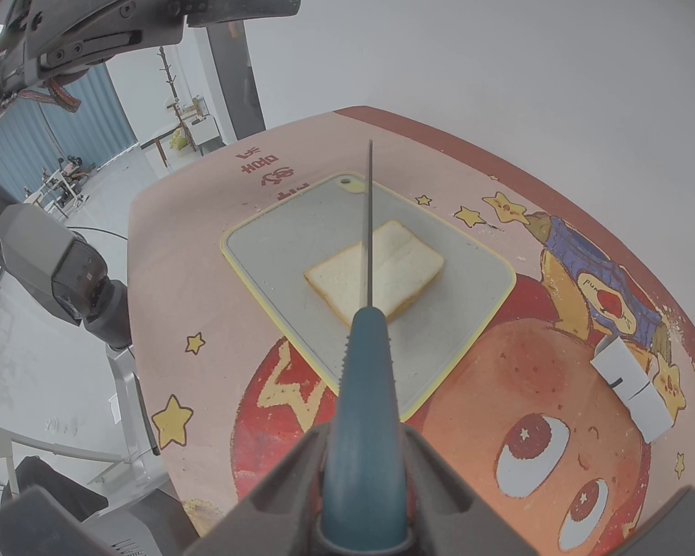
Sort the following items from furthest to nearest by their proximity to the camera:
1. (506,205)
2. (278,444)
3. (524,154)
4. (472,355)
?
(524,154)
(506,205)
(472,355)
(278,444)

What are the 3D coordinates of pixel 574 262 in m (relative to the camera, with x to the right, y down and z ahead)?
(0.268, -0.026, 0.211)

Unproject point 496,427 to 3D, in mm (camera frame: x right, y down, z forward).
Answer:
(103, 101, 125)

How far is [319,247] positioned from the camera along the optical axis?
0.23 meters

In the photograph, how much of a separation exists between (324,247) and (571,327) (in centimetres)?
25.3

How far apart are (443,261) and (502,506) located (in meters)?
0.19

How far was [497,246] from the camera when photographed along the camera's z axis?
228 mm

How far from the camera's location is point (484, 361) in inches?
6.10

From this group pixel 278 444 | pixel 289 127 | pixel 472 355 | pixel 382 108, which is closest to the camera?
pixel 278 444

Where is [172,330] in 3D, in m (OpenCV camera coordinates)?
(-0.165, 0.045, 0.190)

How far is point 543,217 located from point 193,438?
451mm

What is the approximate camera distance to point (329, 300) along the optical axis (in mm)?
183

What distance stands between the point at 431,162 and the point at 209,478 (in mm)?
455

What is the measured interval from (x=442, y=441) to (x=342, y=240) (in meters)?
0.19

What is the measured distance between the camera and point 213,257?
0.24 meters

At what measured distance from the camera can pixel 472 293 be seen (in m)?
0.19

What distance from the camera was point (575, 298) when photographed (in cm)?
18.2

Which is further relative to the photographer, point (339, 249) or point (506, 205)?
point (506, 205)

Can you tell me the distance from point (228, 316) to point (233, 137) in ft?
9.40

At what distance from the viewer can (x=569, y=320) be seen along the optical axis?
6.61 inches

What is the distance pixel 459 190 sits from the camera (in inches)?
11.59

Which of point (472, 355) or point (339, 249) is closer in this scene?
point (472, 355)
